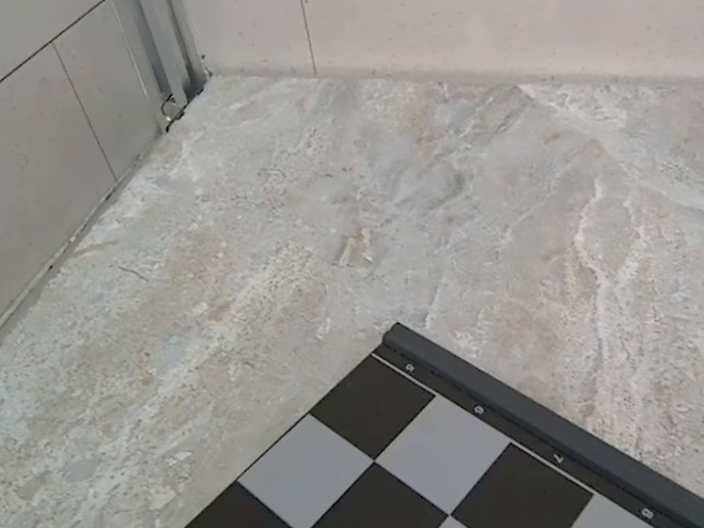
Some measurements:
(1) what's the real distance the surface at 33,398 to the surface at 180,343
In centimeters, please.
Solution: about 5.6 centimeters
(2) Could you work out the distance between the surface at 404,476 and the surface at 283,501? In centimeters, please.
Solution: about 3.3 centimeters
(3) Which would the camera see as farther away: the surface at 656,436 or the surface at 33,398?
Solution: the surface at 33,398
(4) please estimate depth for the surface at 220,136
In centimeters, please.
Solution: about 41.9 centimeters
